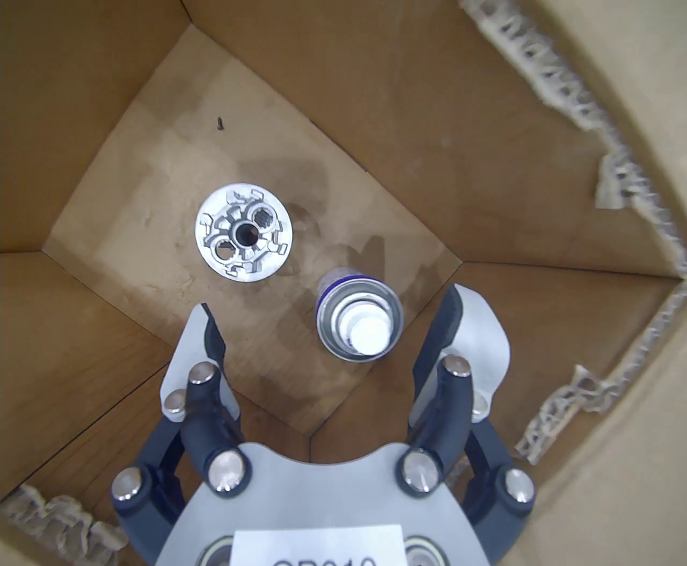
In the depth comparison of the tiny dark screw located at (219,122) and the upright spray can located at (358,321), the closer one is the upright spray can.
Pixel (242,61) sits 18.3 cm from the camera.
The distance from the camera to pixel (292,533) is 4.7 cm.
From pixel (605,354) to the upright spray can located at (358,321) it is 10.2 cm.
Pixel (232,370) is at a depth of 22.0 cm.
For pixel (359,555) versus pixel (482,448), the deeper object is pixel (482,448).
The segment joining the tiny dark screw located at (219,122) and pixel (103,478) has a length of 22.3 cm.
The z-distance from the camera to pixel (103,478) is 10.8 cm.
